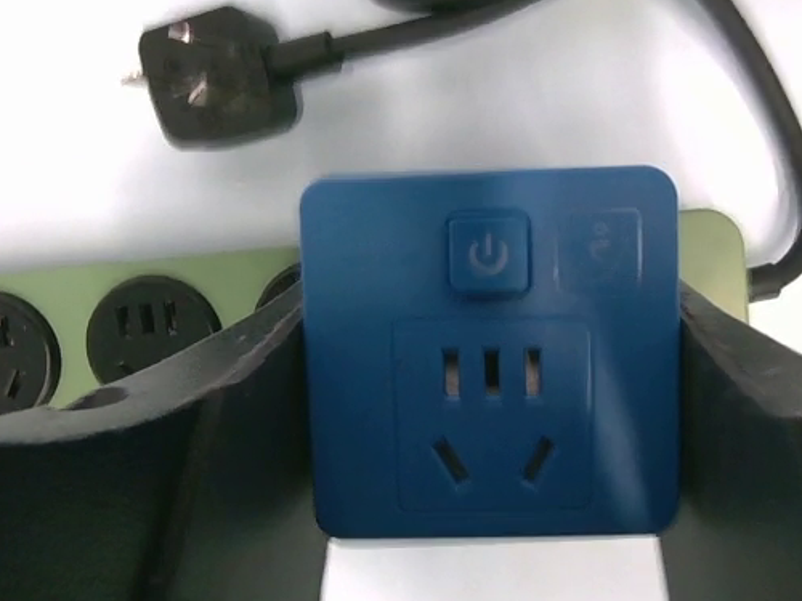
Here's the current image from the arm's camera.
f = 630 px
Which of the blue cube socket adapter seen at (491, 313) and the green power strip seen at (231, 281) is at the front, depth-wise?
The blue cube socket adapter

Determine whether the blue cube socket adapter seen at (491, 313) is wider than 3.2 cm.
Yes

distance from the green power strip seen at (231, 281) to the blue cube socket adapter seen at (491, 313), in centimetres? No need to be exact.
Roughly 10 cm

